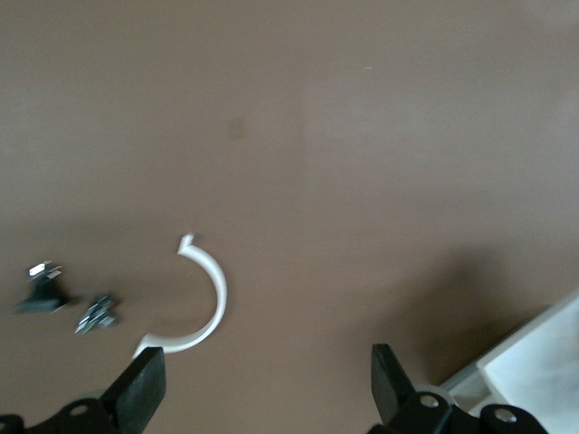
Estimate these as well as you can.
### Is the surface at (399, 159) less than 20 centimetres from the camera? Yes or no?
no

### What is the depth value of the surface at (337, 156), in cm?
53.0 centimetres

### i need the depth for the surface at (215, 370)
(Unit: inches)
21.8 inches

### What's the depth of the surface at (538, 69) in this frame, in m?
0.561 metres

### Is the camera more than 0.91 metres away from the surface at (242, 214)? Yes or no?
no

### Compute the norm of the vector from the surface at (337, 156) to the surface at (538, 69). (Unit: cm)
36.2 centimetres

